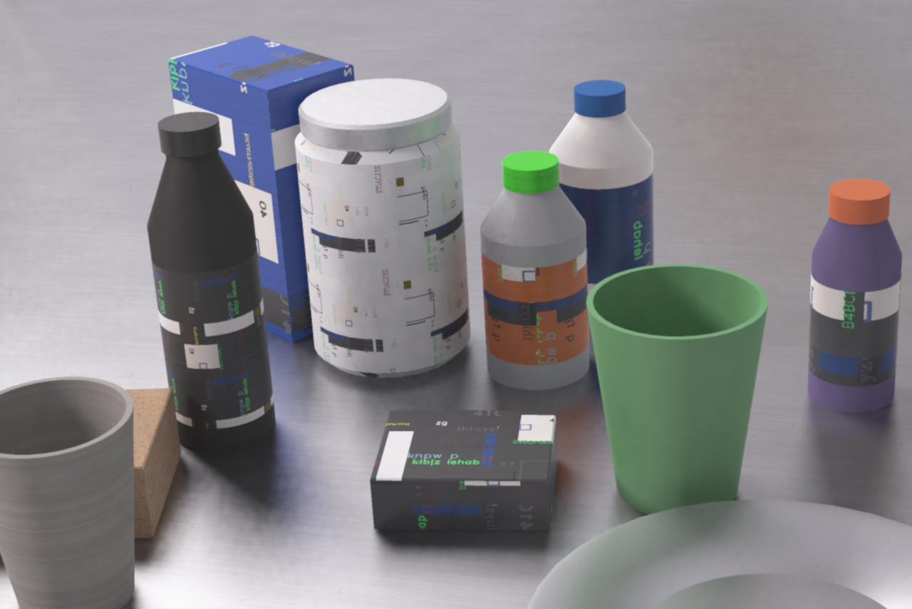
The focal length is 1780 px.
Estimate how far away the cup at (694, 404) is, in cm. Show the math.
Real size ~ 11.5 cm
Endpoints: (671, 264), (710, 501)
Size in the image = sqrt((710 - 671)**2 + (501 - 264)**2) = 240 px
Depth = focal length * real size / size in the image = 1780 * 11.5 / 240 = 85.3 cm
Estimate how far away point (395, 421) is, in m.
0.884
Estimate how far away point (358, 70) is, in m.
1.515
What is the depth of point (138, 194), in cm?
127.2
